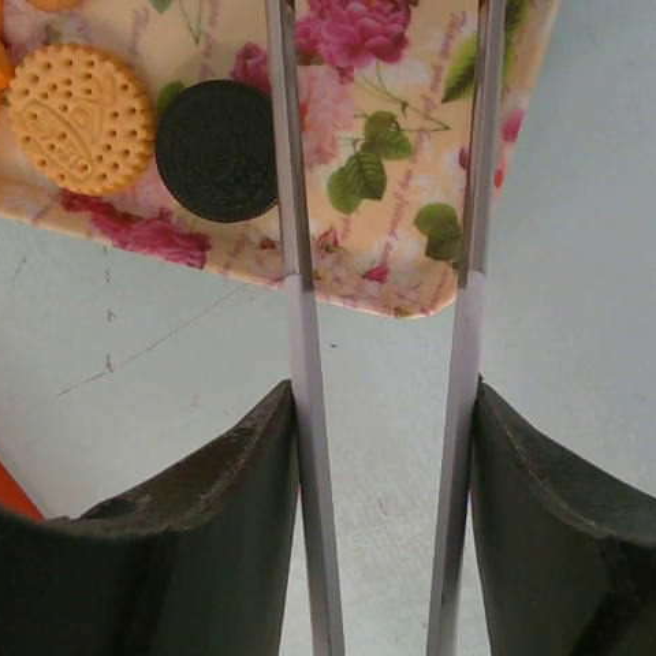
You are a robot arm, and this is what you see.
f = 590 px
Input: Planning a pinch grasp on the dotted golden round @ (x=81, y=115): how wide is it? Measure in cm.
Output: The dotted golden round @ (x=81, y=115): about 4.8 centimetres.
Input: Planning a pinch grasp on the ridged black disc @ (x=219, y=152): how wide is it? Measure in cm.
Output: The ridged black disc @ (x=219, y=152): about 3.9 centimetres.
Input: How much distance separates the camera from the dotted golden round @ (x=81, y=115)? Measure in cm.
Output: Estimated at 19.3 centimetres.
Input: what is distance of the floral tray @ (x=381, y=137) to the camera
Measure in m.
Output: Somewhere near 0.200 metres.
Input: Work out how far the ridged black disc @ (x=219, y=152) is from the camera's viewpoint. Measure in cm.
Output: I'd say 19.5 centimetres.
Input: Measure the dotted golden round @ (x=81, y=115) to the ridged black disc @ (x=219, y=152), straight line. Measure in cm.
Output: My estimate is 4.7 centimetres.
